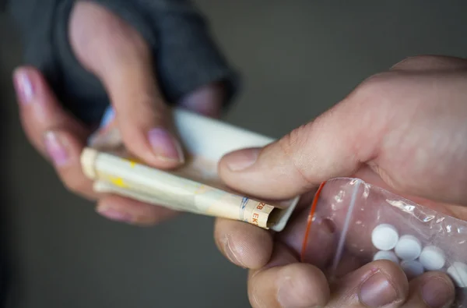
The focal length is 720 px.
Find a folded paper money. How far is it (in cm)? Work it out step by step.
Pixel: (190, 176)
Opposite edges: (81, 157), (297, 198)
Span in the image = sqrt((297 - 81)^2 + (198 - 157)^2) = 220 px
True span ≈ 7.1 cm
Distance = focal length * true span / span in the image = 720 * 7.1 / 220 = 23.2 cm
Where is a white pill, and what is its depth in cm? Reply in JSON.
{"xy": [408, 248], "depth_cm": 20.9}
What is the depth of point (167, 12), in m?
0.298
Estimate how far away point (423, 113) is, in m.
0.189
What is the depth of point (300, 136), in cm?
20.9
